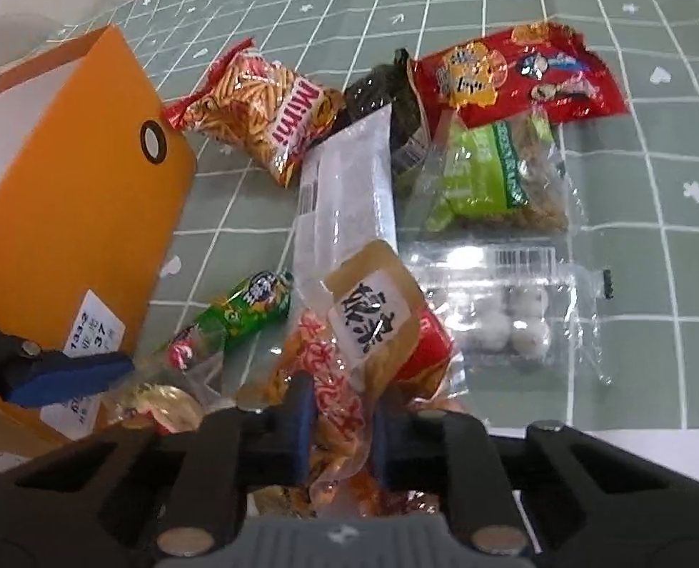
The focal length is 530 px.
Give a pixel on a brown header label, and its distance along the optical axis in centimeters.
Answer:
[370, 311], 15.8 centimeters

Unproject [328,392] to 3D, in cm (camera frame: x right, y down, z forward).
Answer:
(-0.6, 2.9, 14.4)

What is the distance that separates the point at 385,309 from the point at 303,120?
0.178 metres

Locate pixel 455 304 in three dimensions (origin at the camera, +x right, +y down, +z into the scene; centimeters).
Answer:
(4.3, 0.9, 21.6)

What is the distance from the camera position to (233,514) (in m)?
0.063

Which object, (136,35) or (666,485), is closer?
(666,485)

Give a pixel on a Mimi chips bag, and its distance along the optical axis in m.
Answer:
(266, 114), 0.292 m

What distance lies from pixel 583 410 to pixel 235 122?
0.811 ft

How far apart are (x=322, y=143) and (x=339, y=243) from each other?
7.5 cm

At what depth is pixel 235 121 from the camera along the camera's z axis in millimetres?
307

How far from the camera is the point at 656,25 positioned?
0.309 metres

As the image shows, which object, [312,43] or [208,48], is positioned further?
[208,48]

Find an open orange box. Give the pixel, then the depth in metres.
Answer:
(16, 200), 0.194 metres

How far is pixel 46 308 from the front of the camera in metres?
0.210

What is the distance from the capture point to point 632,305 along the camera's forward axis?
207mm

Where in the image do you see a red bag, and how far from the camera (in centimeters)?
[516,73], 27.3 centimeters

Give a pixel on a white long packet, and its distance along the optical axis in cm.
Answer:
(352, 178), 26.1 cm

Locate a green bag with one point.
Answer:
(488, 178)

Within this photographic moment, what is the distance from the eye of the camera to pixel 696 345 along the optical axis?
0.616 ft

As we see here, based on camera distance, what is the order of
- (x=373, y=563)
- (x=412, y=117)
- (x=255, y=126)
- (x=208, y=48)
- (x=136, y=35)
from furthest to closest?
1. (x=136, y=35)
2. (x=208, y=48)
3. (x=255, y=126)
4. (x=412, y=117)
5. (x=373, y=563)

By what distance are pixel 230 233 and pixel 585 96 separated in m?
0.209

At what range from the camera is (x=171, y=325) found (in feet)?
0.896

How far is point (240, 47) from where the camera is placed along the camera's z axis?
31.8 cm
